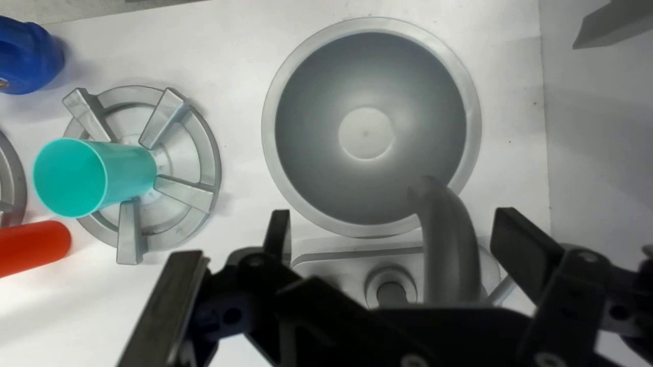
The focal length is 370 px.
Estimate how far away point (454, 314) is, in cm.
9.4
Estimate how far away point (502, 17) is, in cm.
26.6
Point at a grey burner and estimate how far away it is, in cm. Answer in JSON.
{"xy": [209, 153], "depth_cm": 28.5}
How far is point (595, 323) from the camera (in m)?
0.081
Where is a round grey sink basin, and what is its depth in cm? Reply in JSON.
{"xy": [370, 204], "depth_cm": 29.2}
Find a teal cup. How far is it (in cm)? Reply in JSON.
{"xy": [128, 171], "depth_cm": 24.8}
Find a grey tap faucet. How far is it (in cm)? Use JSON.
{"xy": [449, 239], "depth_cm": 12.8}
